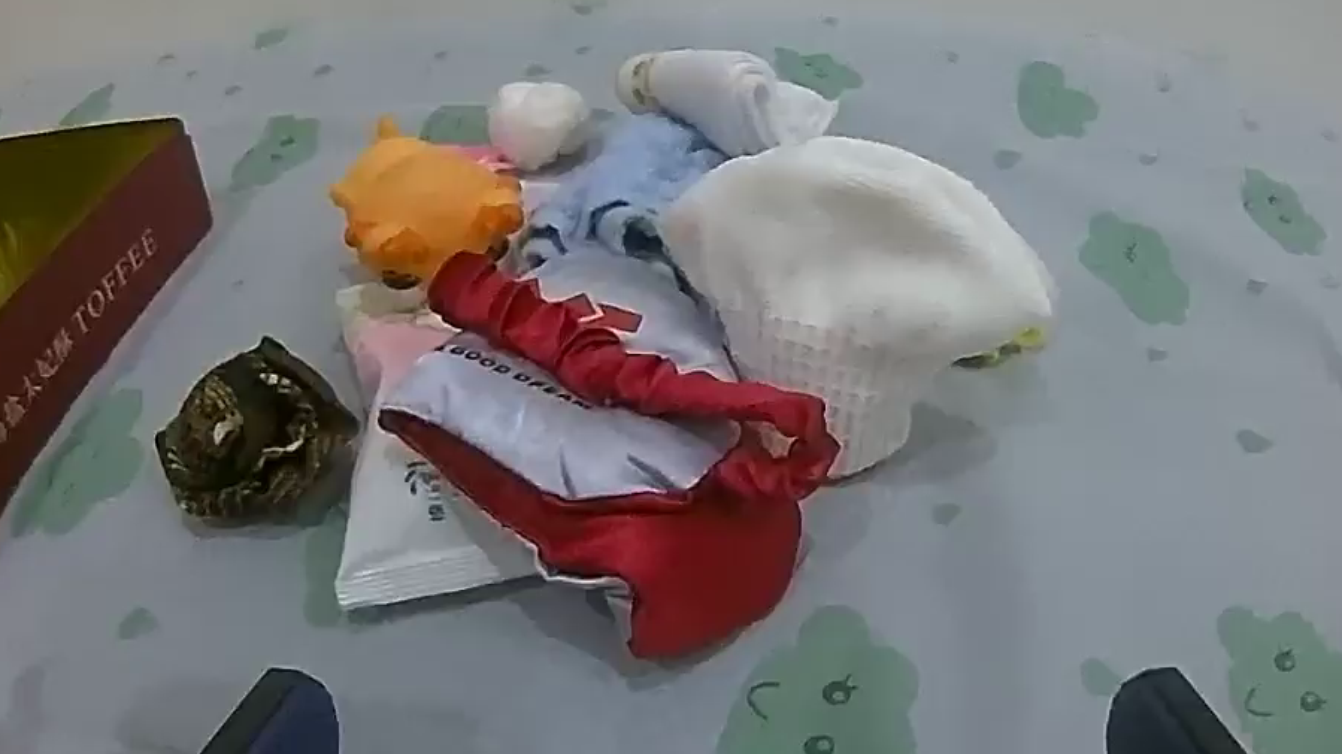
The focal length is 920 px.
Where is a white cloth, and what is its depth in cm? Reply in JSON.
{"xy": [856, 268], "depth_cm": 22.2}
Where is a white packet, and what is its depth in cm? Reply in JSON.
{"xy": [415, 544], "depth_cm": 21.3}
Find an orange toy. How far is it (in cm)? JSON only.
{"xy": [415, 200], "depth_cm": 26.2}
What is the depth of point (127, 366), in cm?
28.4
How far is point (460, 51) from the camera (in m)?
0.468
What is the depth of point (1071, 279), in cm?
32.3
